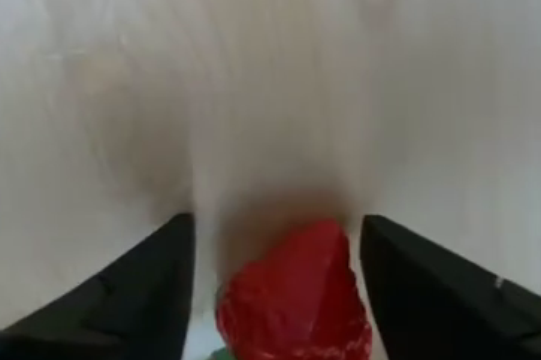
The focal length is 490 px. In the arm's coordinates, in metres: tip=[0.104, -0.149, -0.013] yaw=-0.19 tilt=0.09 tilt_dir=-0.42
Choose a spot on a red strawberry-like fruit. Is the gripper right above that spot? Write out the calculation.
Red strawberry-like fruit: at (295, 327)
Spot straight below the gripper: (265, 236)
Gap right in the picture ≈ 0.002 m
Gap up in the picture ≈ -0.007 m
Picture right, in the arm's axes = (cos(yaw), sin(yaw)) = (cos(-0.19), sin(-0.19)) = (0.982, -0.189)
Picture up, in the arm's axes = (-sin(yaw), cos(yaw)) = (0.189, 0.982)
Move = gap right × picture right + gap up × picture up = 0.002 × (0.982, -0.189) + (-0.007) × (0.189, 0.982) = (0.001, -0.007) m
New position = tip + move = (0.104, -0.149) + (0.001, -0.007) = (0.105, -0.156) m
Length of the move = √(0.001² + (-0.007)²) = 0.007 m
Lined up (within 0.02 m)? 0.007 < 0.02, so yes
